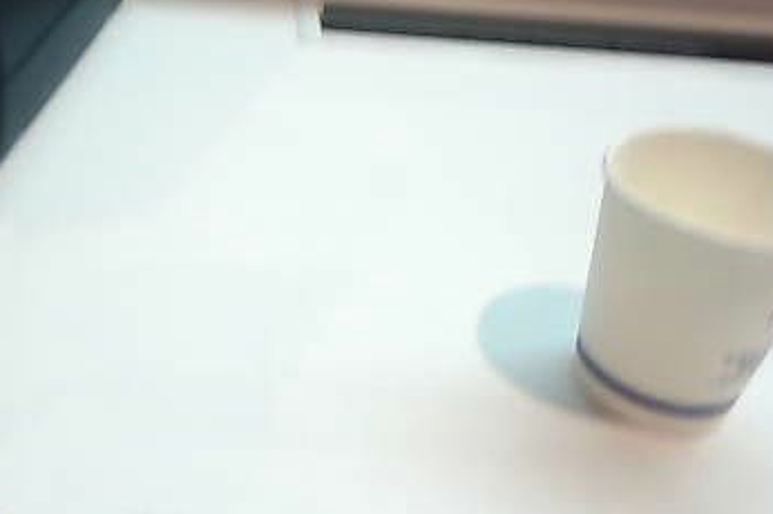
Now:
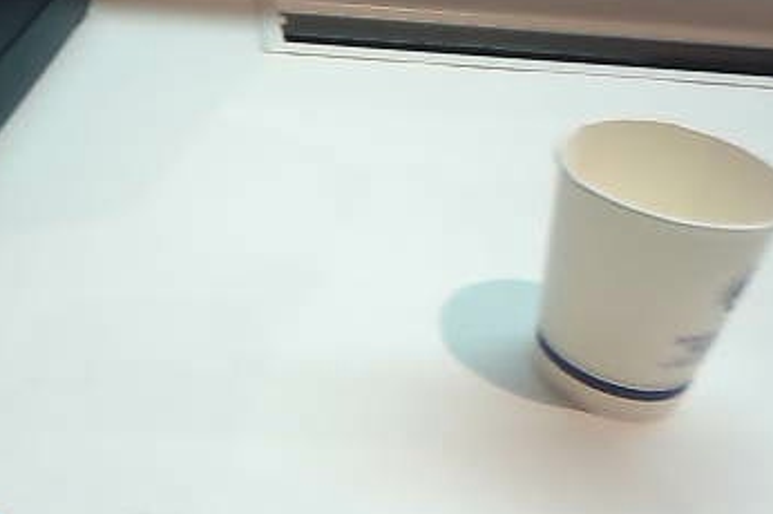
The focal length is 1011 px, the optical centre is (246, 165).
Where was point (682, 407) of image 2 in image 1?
[729, 426]
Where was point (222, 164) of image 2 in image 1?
[255, 161]
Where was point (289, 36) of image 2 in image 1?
[326, 26]
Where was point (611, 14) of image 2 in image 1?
[661, 3]
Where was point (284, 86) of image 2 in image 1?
[321, 79]
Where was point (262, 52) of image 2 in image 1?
[299, 43]
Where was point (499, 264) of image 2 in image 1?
[539, 270]
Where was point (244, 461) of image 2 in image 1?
[271, 476]
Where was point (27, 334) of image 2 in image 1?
[55, 338]
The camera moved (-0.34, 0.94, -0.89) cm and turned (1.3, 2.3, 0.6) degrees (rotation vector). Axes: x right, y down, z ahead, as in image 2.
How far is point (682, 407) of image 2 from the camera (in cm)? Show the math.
In image 1: (729, 426)
Lens distortion: small
Corrected for the turn = (729, 426) rotated by (-1.3, -2.3, -0.6) degrees = (686, 441)
Shift in y = 441 - 407 = 34 px
Pixels from centre = 441 - 165 = 276 px
Depth = (focal length × move down - pixels from centre × move ahead) / shift = (1011 × 0.94 - 276 × (-0.89)) / 34 = (950.34 - (-245.64)) / 34 = 1195.98 / 34 = 35.2 cm
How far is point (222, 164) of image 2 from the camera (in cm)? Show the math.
In image 1: (255, 161)
Lens distortion: small
Corrected for the turn = (255, 161) rotated by (-1.3, -2.3, -0.6) degrees = (214, 184)
Shift in y = 184 - 164 = 20 px
Pixels from centre = 184 - 165 = 19 px
Depth = (focal length × move down - pixels from centre × move ahead) / shift = (1011 × 0.94 - 19 × (-0.89)) / 20 = (950.34 - (-16.91)) / 20 = 967.25 / 20 = 48.4 cm
